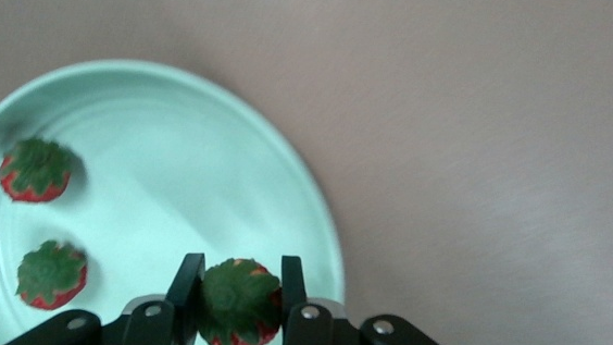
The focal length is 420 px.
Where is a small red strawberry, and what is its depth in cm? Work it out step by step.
Position in the image: (51, 273)
Endpoints: (50, 309), (53, 241)
Size in pixels = √((53 - 50)² + (309 - 241)²) = 68 px
Actual size ≈ 3.2 cm
Depth = focal length × actual size / size in pixels = 420 × 3.2 / 68 = 19.8 cm
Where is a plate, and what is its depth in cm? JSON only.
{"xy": [184, 170], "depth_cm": 20.7}
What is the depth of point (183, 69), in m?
0.21
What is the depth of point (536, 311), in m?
0.20
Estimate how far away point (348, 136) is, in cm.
19.8
